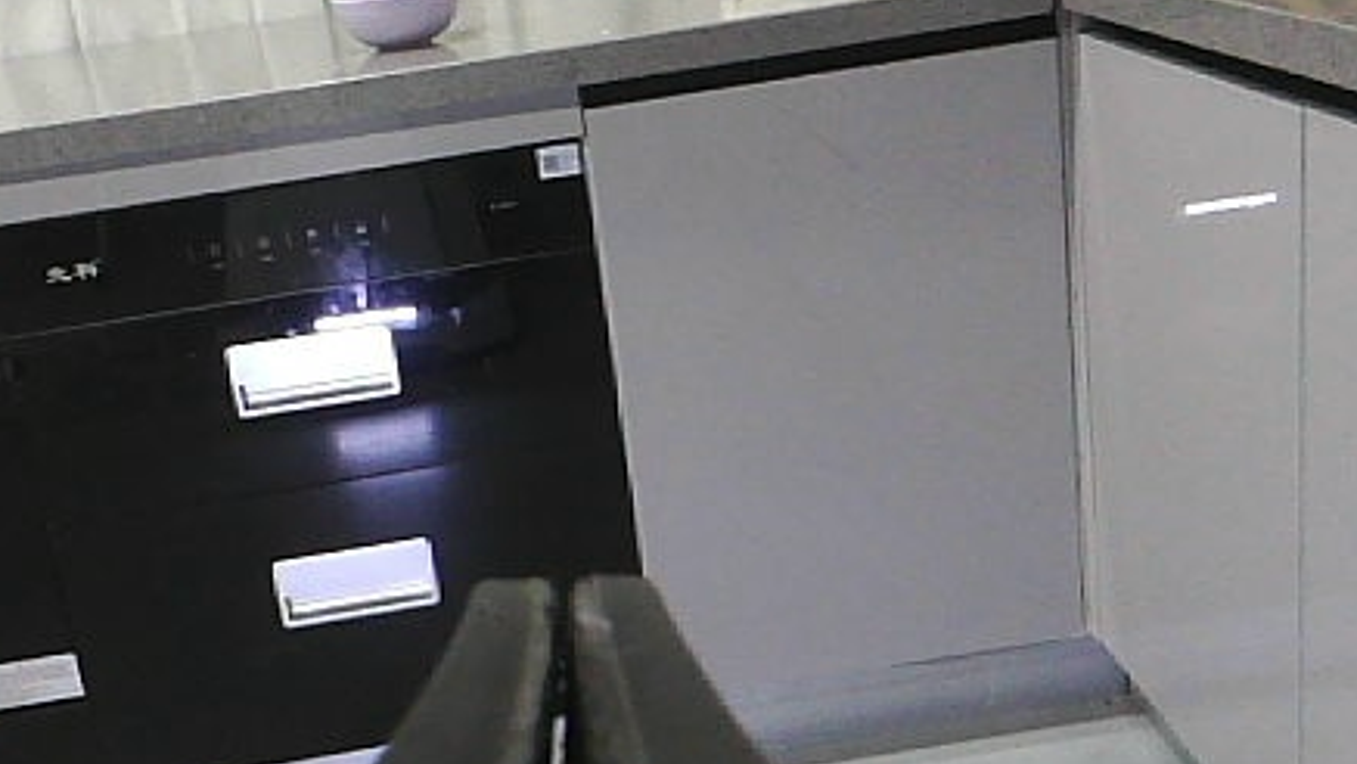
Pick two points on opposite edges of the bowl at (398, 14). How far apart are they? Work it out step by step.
True size: about 11.3 cm
Endpoints: (342, 22), (456, 6)
Size in pixels = sqrt((456 - 342)^2 + (22 - 6)^2) = 115 px
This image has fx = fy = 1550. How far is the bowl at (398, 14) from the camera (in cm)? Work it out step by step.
Depth = focal length * true size / size in pixels = 1550 * 11.3 / 115 = 152.3 cm
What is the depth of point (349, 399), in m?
1.526
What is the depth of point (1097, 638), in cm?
164.2
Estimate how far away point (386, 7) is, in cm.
150.8
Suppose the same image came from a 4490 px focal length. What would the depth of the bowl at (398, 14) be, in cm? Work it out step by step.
Depth = focal length * true size / size in pixels = 4490 * 11.3 / 115 = 441.2 cm
